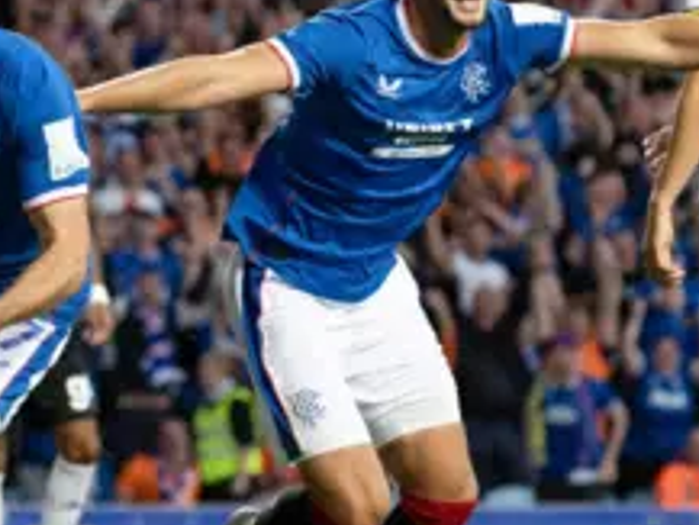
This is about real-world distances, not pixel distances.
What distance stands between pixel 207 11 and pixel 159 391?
7912mm

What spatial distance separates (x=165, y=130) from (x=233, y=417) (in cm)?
572

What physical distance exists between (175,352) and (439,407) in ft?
85.0

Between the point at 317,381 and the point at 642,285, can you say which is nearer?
the point at 317,381

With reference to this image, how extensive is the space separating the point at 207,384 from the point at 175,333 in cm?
162

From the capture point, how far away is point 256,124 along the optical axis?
49.3 meters

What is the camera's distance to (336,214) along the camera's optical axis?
1908 centimetres

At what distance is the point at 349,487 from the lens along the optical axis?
1873 centimetres

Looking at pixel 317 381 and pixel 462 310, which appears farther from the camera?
pixel 462 310

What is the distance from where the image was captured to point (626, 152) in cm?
4993

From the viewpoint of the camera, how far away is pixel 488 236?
46.8m

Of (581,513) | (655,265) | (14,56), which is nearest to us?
(14,56)

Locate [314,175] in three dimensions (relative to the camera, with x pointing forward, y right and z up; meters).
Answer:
(19.05, -0.10, 0.24)

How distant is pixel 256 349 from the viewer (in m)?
19.0

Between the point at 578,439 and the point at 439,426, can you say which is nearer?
the point at 439,426

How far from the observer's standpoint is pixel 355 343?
62.3ft

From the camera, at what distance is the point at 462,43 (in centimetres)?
1869

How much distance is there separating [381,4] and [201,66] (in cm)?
148

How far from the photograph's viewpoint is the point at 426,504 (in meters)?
18.5

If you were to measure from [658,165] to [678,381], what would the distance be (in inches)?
909

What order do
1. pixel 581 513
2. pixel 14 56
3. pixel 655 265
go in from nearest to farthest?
pixel 14 56 → pixel 655 265 → pixel 581 513

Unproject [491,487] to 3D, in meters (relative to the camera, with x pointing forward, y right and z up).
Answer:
(44.65, 0.92, -1.46)

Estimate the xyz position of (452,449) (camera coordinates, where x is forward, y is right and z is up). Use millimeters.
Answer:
(18686, 279, -505)
